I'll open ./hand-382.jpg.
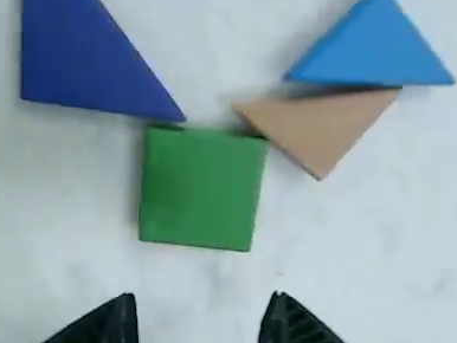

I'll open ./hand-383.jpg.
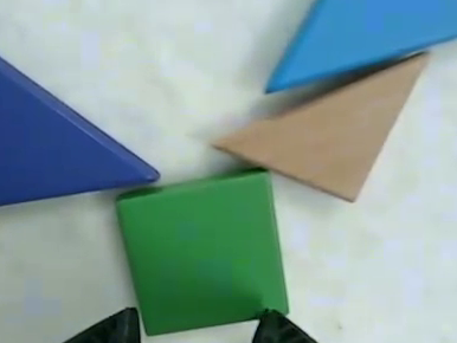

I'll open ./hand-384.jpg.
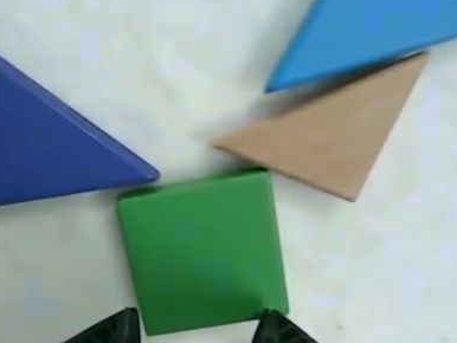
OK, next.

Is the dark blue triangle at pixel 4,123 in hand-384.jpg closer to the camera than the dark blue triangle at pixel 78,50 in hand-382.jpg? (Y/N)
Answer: Y.
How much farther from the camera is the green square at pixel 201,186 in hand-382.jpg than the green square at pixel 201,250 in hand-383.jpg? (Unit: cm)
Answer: 3.5 centimetres.
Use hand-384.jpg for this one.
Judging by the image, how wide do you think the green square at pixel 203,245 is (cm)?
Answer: 3.5 centimetres.
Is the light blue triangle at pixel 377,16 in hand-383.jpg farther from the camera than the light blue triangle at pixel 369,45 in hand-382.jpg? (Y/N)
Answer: N.
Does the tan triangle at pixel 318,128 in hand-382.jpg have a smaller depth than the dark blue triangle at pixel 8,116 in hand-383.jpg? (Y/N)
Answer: N.
